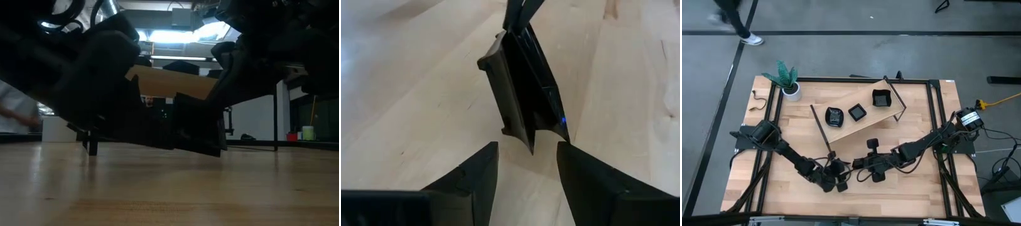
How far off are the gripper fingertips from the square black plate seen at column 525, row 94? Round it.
0.03 m
